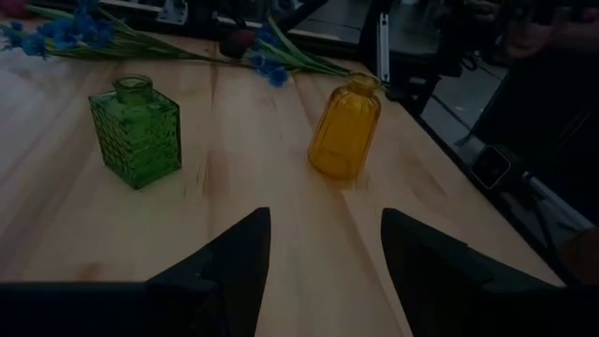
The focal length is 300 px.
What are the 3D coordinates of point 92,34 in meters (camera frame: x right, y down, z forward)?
(-0.294, -0.193, 0.421)

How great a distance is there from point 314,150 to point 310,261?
0.135 m

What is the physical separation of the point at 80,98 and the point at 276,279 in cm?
32.6

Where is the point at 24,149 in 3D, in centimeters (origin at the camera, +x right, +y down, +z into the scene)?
(-25.9, -2.1, 28.1)

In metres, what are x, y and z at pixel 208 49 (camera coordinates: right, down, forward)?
(-0.176, -0.230, 0.568)

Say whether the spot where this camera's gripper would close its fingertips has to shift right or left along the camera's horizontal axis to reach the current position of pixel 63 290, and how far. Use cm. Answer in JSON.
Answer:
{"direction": "left", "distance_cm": 3.8}

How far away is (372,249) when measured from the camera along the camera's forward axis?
278mm

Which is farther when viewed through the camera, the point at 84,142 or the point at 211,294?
the point at 84,142

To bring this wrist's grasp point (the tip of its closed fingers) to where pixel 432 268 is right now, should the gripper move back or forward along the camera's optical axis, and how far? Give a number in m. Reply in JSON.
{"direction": "back", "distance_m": 0.037}

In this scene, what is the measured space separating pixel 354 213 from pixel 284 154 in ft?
0.362

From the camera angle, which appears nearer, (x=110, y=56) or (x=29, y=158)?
(x=29, y=158)

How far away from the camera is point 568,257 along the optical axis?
323 millimetres

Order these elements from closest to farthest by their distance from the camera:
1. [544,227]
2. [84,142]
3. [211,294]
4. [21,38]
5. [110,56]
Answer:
1. [211,294]
2. [84,142]
3. [544,227]
4. [21,38]
5. [110,56]

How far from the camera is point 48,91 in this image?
0.360m

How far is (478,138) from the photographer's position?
2312mm

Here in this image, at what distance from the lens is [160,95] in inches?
10.23

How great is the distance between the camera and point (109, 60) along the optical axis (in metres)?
0.453

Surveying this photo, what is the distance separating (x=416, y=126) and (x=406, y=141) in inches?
2.58

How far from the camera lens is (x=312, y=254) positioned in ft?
0.853

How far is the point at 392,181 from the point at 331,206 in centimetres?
10.1

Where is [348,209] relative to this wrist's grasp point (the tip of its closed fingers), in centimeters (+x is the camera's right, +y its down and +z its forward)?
(3.8, 2.0, 20.3)

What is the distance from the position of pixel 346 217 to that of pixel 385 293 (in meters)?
0.081

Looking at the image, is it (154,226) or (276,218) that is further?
(276,218)

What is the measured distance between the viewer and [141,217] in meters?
0.251

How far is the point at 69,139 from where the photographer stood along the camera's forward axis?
0.304 meters

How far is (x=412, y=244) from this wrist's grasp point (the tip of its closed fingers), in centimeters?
3.4

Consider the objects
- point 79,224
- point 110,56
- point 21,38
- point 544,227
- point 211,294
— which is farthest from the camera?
point 110,56
